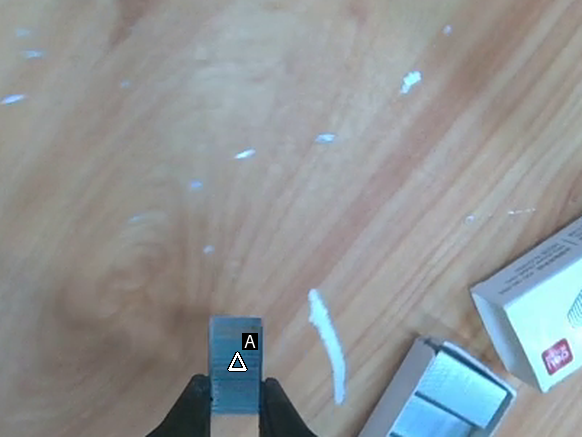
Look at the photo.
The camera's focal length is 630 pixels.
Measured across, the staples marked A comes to 1.2 cm.
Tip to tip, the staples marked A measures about 2.3 cm.
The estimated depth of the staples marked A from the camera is 14.5 cm.
